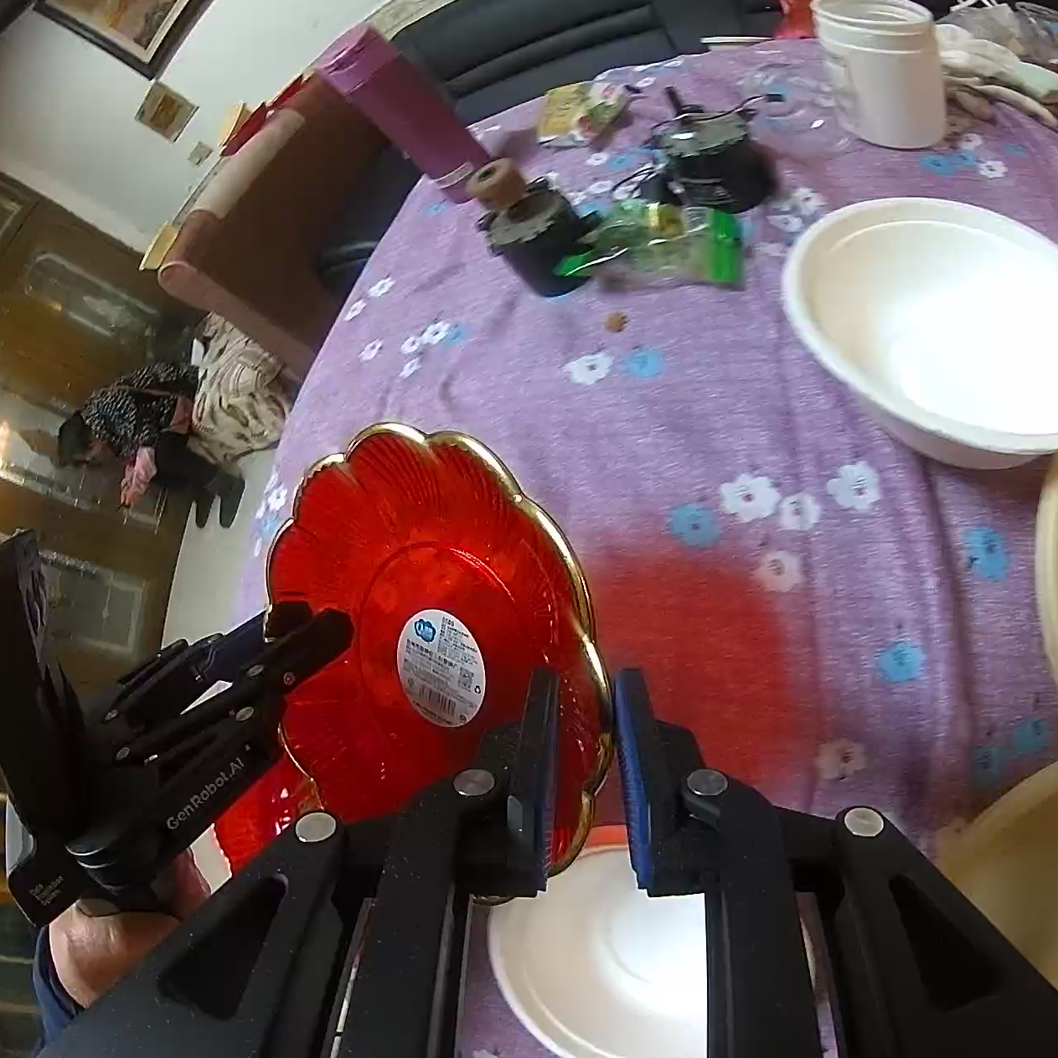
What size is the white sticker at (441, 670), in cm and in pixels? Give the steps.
Real size: about 4.6 cm
Edge pixels: (426, 609), (456, 727)
Size in the image = sqrt((456 - 426)^2 + (727 - 609)^2) = 122 px
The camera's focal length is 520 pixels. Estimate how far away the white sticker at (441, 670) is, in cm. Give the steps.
Distance from the camera = focal length * real size / size in the image = 520 * 4.6 / 122 = 19.6 cm
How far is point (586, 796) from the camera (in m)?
0.129
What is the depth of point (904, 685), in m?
0.173
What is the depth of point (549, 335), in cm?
30.7
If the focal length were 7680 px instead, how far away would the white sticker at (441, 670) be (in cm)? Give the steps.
Distance from the camera = focal length * real size / size in the image = 7680 * 4.6 / 122 = 289.6 cm
